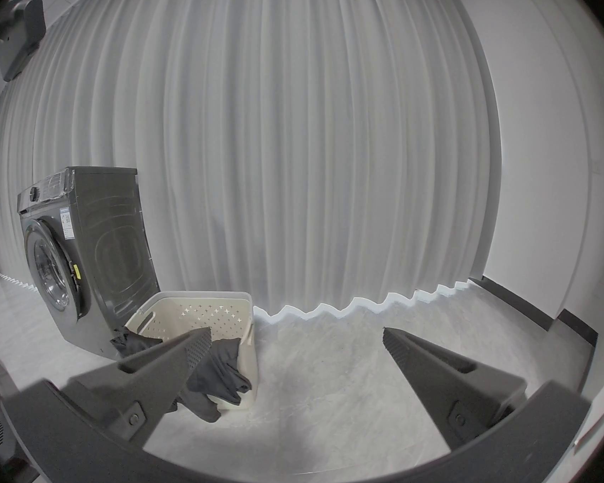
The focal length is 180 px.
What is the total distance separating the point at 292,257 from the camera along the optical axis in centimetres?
92.3

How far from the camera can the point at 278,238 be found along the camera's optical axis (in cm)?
86.6

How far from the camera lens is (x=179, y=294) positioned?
591 millimetres

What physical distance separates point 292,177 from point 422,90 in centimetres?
88.2

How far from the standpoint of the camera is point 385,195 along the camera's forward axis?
0.882 meters

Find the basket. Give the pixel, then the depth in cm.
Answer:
(196, 316), 61.7 cm

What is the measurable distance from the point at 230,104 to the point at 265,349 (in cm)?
112.5

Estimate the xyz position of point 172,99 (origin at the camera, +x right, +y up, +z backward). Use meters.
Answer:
(-0.584, 0.652, -0.589)

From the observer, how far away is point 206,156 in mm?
755

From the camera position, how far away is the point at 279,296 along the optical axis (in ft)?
3.166

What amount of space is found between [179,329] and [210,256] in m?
0.414

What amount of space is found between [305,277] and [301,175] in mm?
508

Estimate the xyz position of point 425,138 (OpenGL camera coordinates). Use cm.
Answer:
(67.3, 55.0, -81.1)

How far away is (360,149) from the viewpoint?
786 millimetres

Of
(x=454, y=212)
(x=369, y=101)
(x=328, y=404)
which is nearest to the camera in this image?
(x=328, y=404)

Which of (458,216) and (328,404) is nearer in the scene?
(328,404)

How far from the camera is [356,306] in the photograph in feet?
3.599

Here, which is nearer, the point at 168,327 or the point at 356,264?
the point at 168,327
